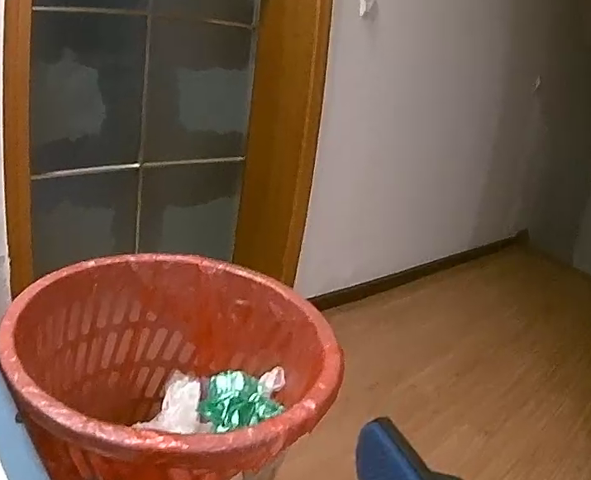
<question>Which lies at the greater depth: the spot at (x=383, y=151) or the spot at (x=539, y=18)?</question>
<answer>The spot at (x=539, y=18).</answer>
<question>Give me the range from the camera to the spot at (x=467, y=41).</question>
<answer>Around 2.34 m.</answer>
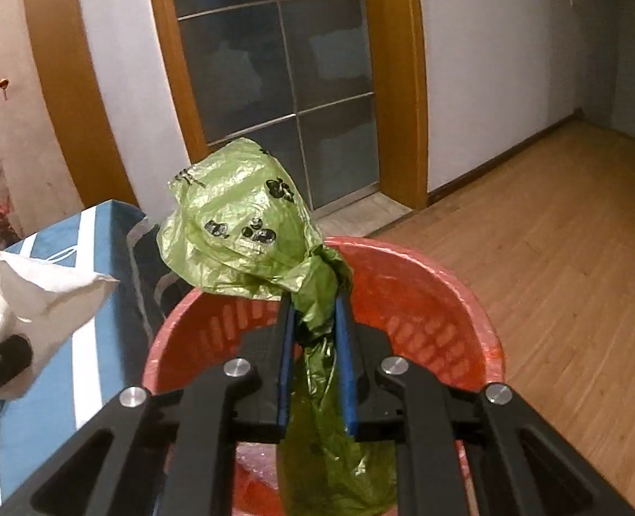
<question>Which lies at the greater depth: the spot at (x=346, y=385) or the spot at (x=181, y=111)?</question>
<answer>The spot at (x=181, y=111).</answer>
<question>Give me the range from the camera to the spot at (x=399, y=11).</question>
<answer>Around 1.12 m.</answer>
